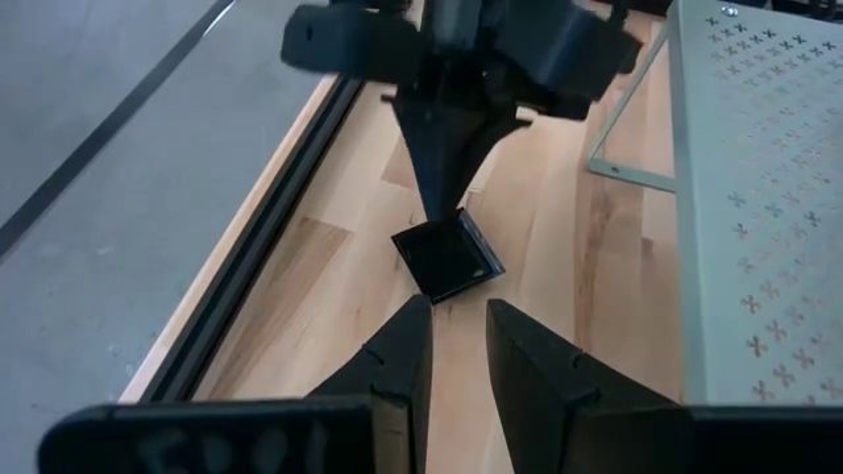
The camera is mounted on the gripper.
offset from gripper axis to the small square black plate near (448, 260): 6 millimetres right / 64 millimetres down.
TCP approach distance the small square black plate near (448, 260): 191 millimetres.
